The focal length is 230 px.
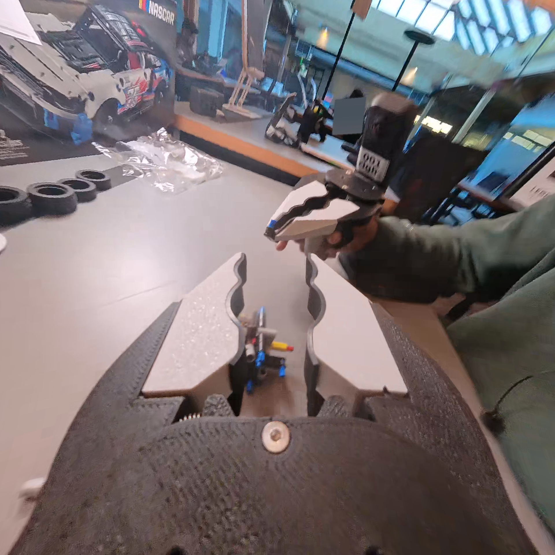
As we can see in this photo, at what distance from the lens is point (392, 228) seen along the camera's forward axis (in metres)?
0.345

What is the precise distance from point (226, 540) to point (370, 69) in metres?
6.249

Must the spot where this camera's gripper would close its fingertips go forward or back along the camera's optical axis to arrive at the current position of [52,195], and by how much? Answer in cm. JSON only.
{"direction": "forward", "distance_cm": 12.1}

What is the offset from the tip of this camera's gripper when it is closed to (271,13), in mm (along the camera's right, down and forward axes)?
(-119, -5286, 4522)

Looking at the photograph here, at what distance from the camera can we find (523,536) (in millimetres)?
41

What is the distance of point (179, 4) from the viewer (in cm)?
362.2

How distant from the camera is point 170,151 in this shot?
0.493 metres

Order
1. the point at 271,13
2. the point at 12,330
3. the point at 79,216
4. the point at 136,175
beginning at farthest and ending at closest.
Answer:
the point at 271,13, the point at 136,175, the point at 79,216, the point at 12,330

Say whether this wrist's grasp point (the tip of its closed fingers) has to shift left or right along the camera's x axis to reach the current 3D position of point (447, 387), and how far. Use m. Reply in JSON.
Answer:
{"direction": "right", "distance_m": 0.047}

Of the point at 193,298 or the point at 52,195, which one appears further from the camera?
the point at 52,195

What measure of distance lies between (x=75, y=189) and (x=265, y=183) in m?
0.408

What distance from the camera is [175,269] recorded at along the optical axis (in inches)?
10.99

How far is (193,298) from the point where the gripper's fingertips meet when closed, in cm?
7.0

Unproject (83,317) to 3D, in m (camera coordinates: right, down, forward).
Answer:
(-0.167, 0.035, 0.201)

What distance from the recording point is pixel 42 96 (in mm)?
333

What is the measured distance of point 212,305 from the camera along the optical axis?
0.304ft

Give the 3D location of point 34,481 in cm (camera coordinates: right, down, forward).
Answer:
(-12.6, 10.6, 12.1)

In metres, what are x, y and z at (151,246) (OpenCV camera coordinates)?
(-0.161, -0.039, 0.296)

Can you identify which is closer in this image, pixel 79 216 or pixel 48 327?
pixel 48 327

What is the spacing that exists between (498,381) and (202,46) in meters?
5.243

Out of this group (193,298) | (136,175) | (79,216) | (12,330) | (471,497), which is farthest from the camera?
(136,175)

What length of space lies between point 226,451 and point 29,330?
224 mm

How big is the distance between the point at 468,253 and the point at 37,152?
26.66 inches

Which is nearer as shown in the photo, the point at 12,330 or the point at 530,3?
the point at 12,330

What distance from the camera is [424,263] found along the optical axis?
360mm

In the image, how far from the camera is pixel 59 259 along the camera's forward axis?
23.7 cm

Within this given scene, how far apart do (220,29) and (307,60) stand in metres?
1.879
